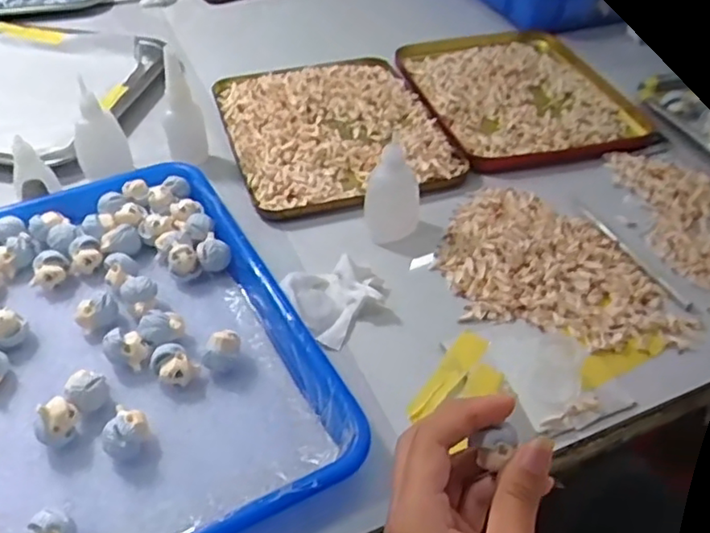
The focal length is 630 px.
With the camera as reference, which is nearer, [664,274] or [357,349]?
[357,349]

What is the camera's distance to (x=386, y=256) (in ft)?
1.636

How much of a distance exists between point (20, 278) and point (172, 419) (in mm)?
182

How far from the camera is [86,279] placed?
46.6 cm

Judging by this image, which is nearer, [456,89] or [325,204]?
[325,204]

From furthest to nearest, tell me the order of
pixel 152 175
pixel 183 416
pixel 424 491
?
pixel 152 175, pixel 183 416, pixel 424 491

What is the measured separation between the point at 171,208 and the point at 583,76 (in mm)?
467

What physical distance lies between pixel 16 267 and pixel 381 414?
0.288 meters

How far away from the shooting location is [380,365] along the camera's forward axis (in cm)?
42.3

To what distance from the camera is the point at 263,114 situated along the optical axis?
2.043 ft

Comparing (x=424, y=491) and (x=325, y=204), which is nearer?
(x=424, y=491)

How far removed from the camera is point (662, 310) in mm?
457

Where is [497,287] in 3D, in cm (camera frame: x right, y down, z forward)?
(10.4, 1.6, 46.2)

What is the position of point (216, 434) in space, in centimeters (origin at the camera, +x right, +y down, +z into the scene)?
(-8.3, 10.0, 37.7)

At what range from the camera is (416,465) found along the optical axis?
0.272 metres

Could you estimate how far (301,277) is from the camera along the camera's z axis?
46.0cm

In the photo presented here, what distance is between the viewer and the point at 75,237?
1.549 ft

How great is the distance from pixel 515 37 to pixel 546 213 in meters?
0.334

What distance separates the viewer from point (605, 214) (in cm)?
53.9

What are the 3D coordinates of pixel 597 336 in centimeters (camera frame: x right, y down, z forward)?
(16.9, 4.9, 43.9)

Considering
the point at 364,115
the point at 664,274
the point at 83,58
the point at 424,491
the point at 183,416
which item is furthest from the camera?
the point at 83,58

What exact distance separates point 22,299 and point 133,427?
16.5 centimetres

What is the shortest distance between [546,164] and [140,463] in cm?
43.3
